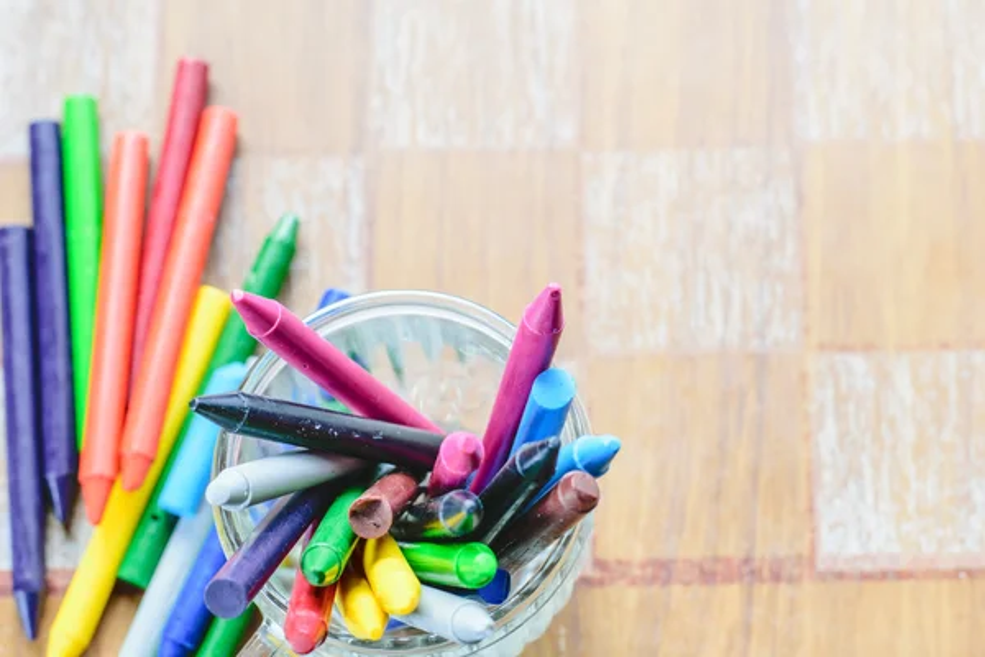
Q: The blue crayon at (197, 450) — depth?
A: 36.8 cm
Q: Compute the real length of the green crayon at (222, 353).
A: 8.8 cm
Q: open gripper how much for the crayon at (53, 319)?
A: 0.7 cm
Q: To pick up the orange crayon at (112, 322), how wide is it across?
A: 0.8 cm
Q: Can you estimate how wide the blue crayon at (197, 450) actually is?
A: 0.7 cm
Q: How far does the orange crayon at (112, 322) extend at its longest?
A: 8.6 cm
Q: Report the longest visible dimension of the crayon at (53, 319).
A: 8.9 cm
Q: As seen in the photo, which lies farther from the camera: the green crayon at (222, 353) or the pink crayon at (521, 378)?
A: the green crayon
